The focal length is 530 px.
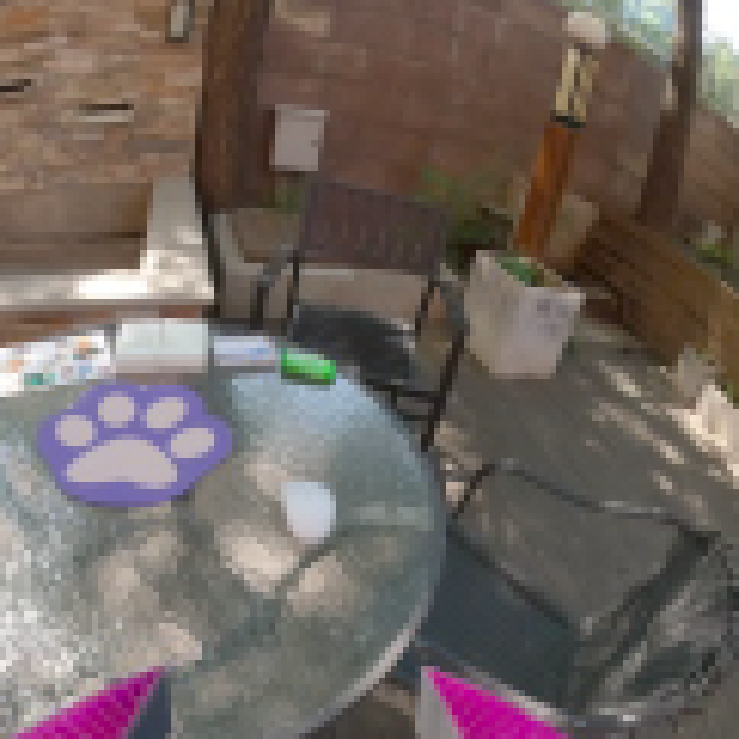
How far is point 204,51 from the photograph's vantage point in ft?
8.974

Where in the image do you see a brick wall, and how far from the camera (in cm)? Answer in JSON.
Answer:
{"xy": [39, 76], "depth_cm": 242.7}

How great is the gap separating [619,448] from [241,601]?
7.877 ft

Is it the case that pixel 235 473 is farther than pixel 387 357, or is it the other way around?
pixel 387 357

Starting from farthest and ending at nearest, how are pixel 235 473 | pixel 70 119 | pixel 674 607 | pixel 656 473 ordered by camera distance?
pixel 70 119 > pixel 656 473 > pixel 674 607 > pixel 235 473

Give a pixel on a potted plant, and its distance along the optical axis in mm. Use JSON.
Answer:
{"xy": [516, 314], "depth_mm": 2527}

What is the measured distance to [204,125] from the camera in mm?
2994

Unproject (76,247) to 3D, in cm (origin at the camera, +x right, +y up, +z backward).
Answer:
(-177.3, 85.2, -293.8)

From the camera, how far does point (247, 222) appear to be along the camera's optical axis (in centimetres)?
299.8

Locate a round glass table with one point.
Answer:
(131, 583)

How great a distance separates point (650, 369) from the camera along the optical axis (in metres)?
3.507

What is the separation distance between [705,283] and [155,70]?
3.861 meters

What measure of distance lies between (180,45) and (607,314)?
369.1cm

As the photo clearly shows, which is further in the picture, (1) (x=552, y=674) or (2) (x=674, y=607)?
(1) (x=552, y=674)

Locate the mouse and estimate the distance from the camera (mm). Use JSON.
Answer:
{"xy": [308, 509], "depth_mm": 607}

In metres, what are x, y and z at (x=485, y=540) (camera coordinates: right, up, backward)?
(0.402, -0.554, -1.704)

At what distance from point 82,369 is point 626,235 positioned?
14.224 feet

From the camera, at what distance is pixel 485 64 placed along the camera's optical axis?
354.3cm

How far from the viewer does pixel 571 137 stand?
104.23 inches

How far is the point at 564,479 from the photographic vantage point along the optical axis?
210.8 centimetres

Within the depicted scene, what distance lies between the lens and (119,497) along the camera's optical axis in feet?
1.883
